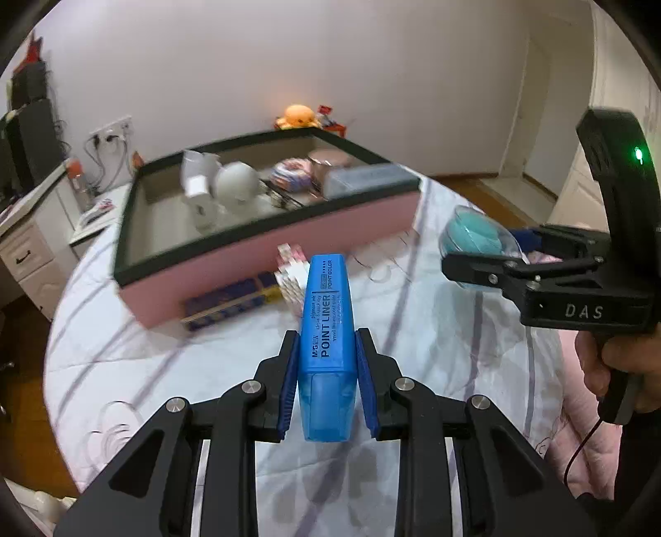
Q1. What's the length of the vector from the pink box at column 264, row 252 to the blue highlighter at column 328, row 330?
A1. Around 0.10 meters.

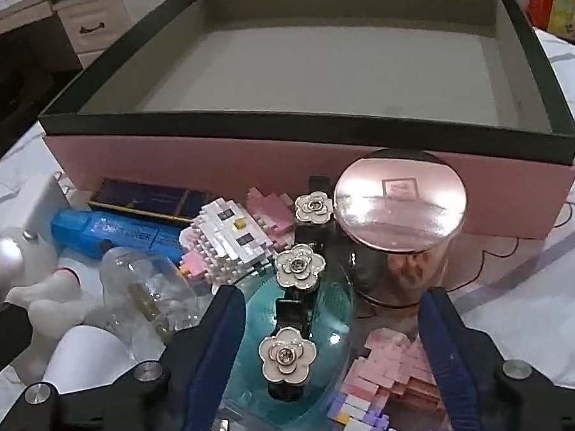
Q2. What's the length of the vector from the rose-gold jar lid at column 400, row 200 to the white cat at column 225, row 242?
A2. Around 0.07 meters.

